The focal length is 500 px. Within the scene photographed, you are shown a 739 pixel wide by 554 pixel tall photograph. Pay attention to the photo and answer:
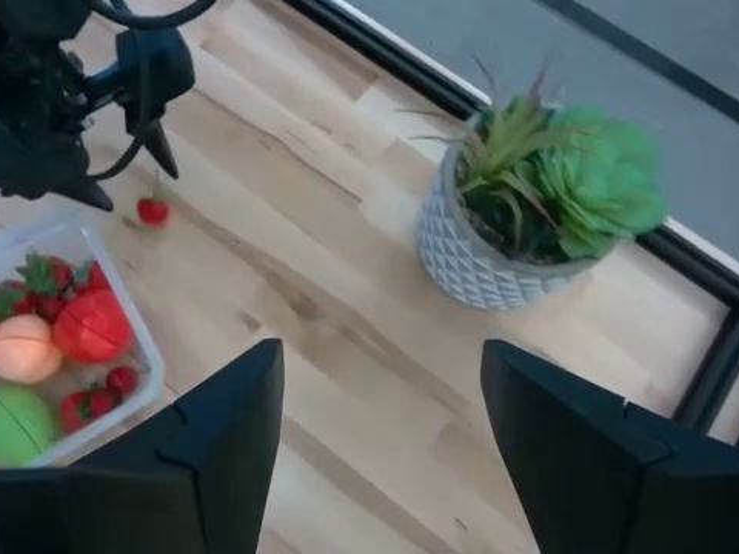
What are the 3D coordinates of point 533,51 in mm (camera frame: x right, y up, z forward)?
(515, 710, 1597)

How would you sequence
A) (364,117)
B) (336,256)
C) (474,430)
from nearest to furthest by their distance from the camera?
(474,430) < (336,256) < (364,117)

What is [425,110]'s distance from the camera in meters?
0.495

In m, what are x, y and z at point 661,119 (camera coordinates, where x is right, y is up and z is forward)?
(0.892, 0.483, 1.564)

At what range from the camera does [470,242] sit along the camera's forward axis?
33.4 centimetres

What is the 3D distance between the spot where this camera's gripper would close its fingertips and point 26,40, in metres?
0.280

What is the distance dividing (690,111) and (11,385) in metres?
1.848

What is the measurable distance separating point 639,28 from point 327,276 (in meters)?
1.726

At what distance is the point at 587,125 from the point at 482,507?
29.4 cm

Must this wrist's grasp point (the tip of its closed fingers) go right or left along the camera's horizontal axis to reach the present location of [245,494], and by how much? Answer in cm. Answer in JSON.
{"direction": "left", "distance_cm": 2.5}

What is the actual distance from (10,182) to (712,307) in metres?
0.564

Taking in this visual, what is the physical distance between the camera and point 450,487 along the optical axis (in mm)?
405

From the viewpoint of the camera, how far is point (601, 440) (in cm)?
7.0

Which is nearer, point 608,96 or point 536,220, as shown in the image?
point 536,220

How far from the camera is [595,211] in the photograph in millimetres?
310

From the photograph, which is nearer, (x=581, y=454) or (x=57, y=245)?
(x=581, y=454)

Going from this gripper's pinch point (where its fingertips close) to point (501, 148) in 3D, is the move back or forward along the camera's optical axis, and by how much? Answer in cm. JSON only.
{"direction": "forward", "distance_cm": 19.4}

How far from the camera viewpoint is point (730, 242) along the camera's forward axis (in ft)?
4.789

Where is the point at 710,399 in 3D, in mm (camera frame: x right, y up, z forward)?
(282, -101, 425)

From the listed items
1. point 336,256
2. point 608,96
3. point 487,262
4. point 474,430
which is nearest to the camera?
point 487,262

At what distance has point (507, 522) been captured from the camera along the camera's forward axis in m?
0.401

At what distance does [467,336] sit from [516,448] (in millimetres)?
350

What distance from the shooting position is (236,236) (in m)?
0.445

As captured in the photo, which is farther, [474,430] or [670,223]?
[670,223]

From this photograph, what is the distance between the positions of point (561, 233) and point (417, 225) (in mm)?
160

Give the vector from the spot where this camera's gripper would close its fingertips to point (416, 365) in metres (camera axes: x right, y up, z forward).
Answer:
(0.033, -0.057, 0.319)

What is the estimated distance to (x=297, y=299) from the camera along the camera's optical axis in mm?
435
